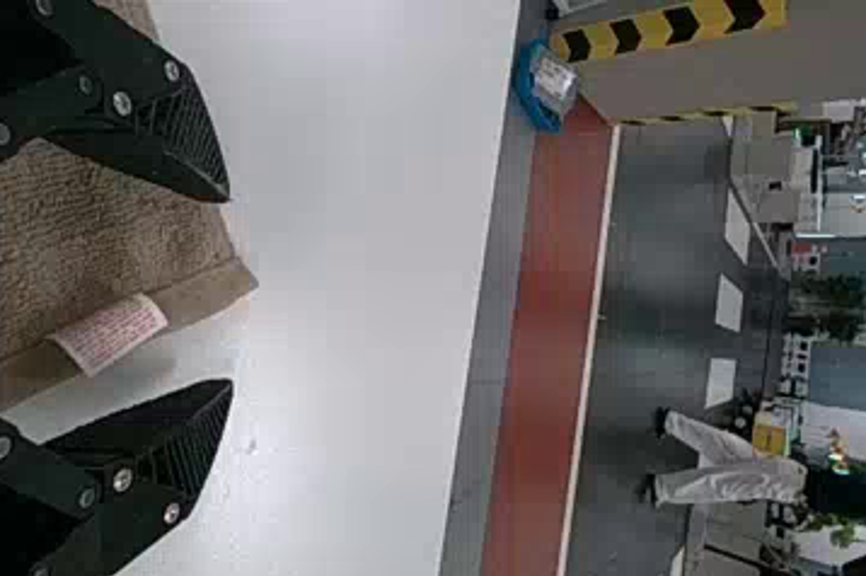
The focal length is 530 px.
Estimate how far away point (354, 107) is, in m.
0.256
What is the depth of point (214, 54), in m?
0.200
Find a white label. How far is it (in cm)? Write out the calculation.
Location: (110, 332)
Edges: (70, 356), (153, 303)
Span in pixels = √((153 − 70)² + (356 − 303)²) = 98 px
Physical span ≈ 3.2 cm
Distance = focal length × physical span ÷ span in pixels = 530 × 3.2 ÷ 98 = 17.3 cm
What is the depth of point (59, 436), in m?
0.177
